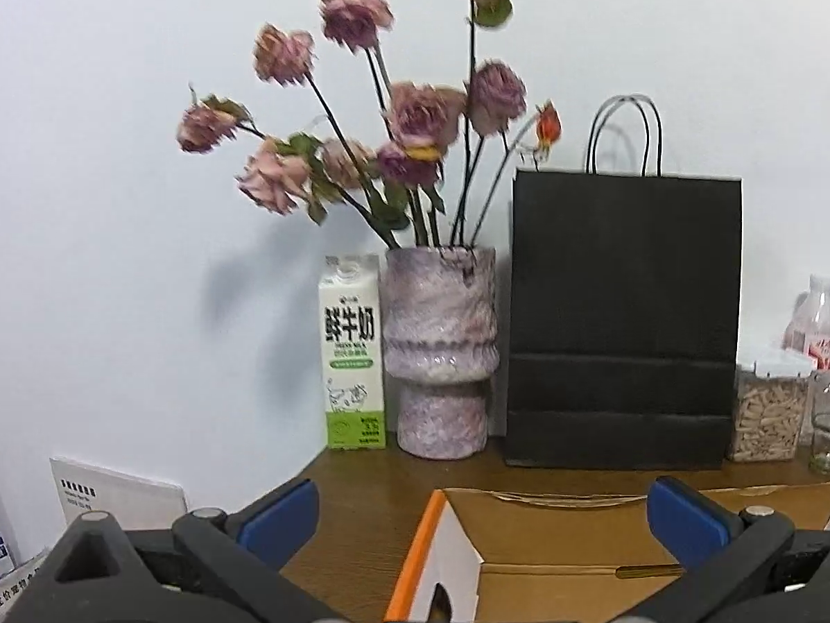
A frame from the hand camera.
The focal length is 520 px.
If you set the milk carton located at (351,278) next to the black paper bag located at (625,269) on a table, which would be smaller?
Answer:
the milk carton
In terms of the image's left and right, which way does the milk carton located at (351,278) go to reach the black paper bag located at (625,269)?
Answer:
right
